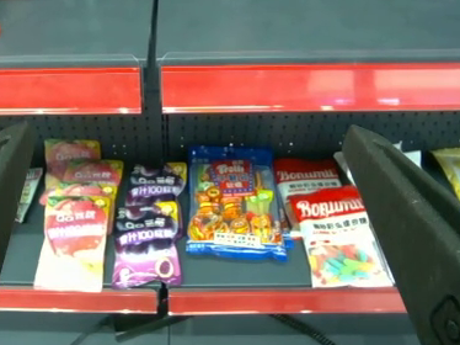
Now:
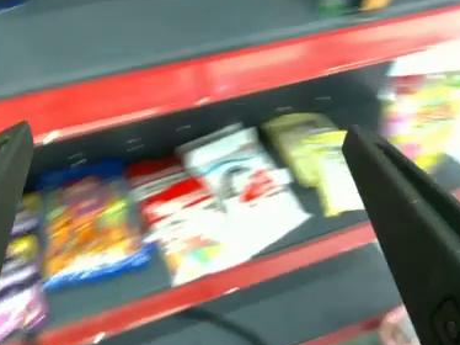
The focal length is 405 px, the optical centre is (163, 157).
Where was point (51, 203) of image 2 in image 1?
[197, 177]
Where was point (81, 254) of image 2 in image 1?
[223, 230]
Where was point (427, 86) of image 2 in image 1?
out of view
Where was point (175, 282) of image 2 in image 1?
[316, 283]
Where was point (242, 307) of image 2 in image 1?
[355, 335]
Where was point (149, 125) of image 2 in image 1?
[310, 124]
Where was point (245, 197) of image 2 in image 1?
hidden
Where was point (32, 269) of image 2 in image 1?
[176, 230]
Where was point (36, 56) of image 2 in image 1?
[279, 29]
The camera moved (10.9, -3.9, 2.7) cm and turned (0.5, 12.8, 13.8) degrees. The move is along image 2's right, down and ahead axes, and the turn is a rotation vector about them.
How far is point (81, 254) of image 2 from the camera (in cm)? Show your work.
Match in image 1: (223, 230)
Lens distortion: small
With the camera's turn undone = (223, 230) rotated by (-0.5, -12.8, -13.8) degrees = (149, 227)
Disparity in x = 149 − 81 = 68 px
Pixels from centre = 149 − 163 = -14 px
Depth = (focal length × move right − pixels from centre × move ahead) / disparity = (405 × 10.9 − (-14) × 2.7) / 68 = (4414.5 − (-37.8)) / 68 = 4452.3 / 68 = 65.5 cm
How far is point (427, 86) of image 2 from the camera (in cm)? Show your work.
Match in image 1: out of view, so can't triangulate
Estimated depth ≈ 70.7 cm
